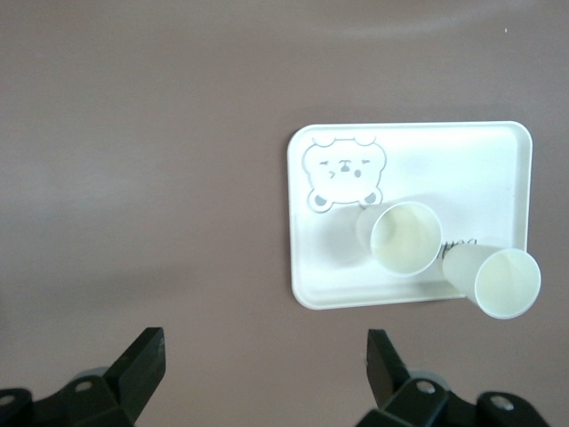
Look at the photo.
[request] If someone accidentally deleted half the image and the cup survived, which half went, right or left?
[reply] Left.
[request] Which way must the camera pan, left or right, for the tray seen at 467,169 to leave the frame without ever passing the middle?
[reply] Left.
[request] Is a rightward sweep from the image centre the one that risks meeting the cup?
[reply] Yes.
